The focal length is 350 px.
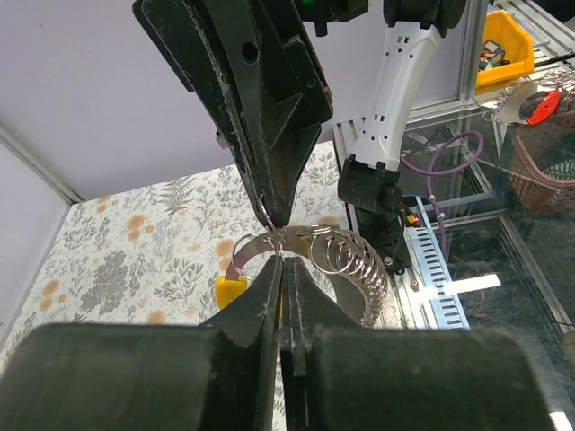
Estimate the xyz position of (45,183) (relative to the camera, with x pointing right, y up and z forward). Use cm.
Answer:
(-63.2, 9.5, 89.3)

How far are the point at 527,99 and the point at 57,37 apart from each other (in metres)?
0.94

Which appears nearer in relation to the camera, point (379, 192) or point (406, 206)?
point (379, 192)

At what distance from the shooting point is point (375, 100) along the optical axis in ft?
1.62

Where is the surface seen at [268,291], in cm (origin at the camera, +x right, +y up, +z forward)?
(-0.6, -2.0, 10.1)

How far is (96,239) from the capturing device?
0.81 m

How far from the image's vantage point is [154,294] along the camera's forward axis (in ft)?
2.16

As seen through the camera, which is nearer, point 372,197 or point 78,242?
point 372,197

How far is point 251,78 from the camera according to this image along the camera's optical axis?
0.16 m

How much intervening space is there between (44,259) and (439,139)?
93.4 centimetres

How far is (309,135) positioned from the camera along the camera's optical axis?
8.01 inches

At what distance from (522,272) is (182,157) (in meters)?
0.76

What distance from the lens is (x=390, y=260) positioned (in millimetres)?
552

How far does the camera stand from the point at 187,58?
167mm

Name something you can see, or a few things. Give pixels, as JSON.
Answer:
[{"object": "keyring", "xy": [352, 260]}]

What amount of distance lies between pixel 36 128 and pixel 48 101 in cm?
9.0

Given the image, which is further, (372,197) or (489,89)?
(489,89)

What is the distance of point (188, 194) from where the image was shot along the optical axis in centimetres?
81.7
